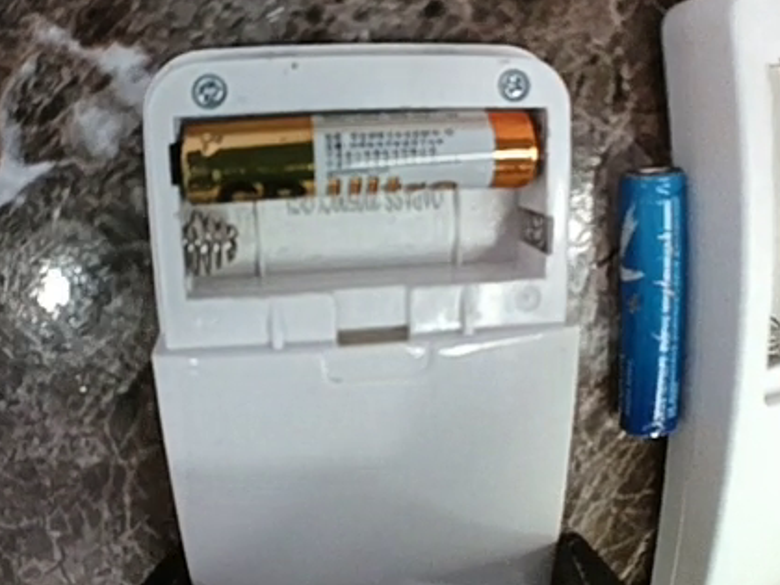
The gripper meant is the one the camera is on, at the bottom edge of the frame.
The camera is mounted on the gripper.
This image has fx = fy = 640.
pre-approach fingertip alignment for the blue battery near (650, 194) (centimeters; use signs: + is right and down):
[+3.9, -5.7]
end effector approach offset of the blue battery (centimeters):
1.9
